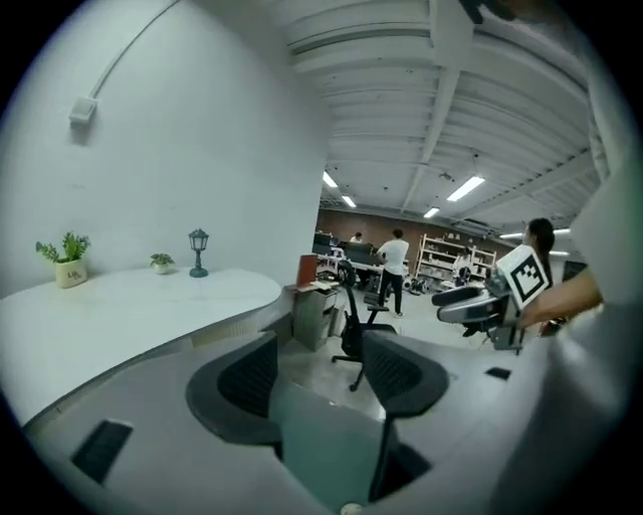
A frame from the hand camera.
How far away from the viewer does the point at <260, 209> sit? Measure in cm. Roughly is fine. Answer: 104 centimetres.
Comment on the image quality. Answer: Slightly soft, with dark fisheye corners
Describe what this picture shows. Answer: A fisheye view of a workspace shows a white curved surface with two potted plants and a small lantern-shaped ornament, with people, chairs and shelves in the room beyond.
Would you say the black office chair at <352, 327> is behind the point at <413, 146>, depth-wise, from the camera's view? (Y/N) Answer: N.
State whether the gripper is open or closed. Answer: The gripper is open, with a gap between its two black fingers.
